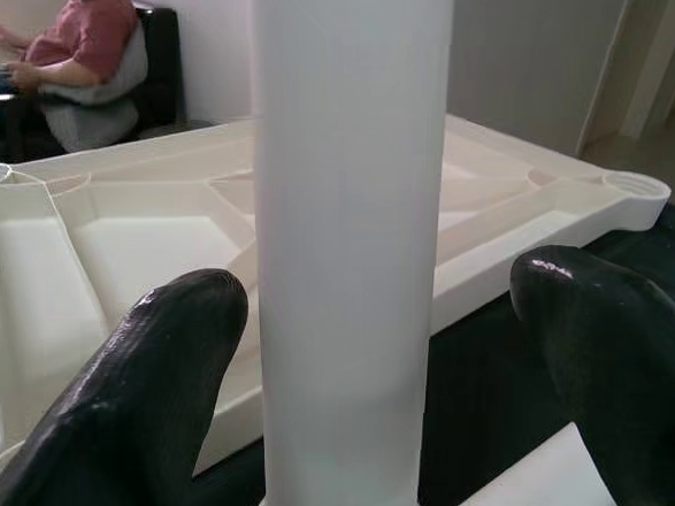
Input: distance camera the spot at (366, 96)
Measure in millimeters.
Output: Approximately 82 mm
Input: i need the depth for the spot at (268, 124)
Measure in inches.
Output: Approximately 3.5 in
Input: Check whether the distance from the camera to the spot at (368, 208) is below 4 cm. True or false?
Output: False
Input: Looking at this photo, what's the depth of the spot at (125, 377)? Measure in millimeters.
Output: Approximately 62 mm
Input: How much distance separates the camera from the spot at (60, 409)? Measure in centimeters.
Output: Approximately 6.0 cm
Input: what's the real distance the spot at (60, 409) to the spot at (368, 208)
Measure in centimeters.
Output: Approximately 5.7 cm
